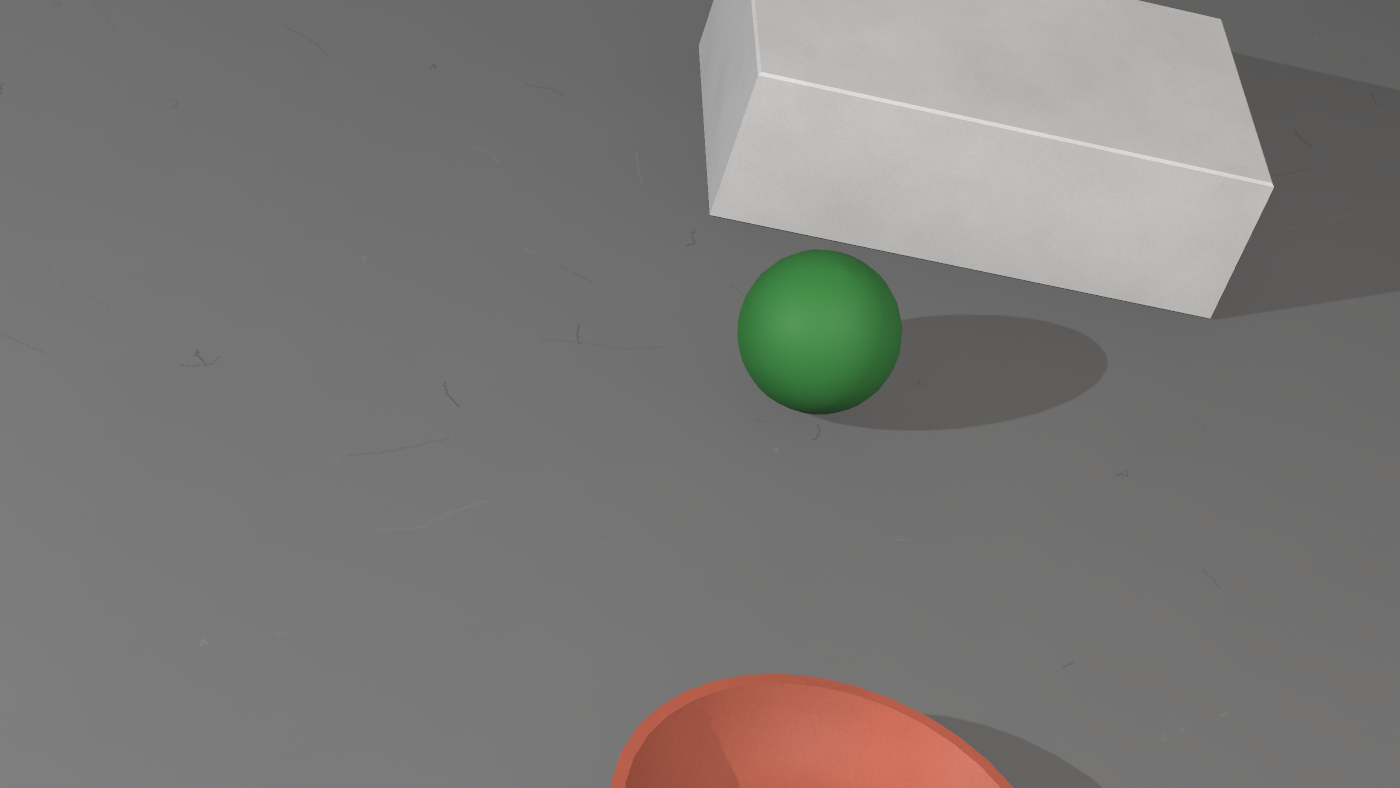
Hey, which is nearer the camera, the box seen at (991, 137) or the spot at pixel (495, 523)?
The spot at pixel (495, 523).
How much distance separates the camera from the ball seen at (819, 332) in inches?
30.1in.
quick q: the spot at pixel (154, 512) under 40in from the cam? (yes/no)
Yes.
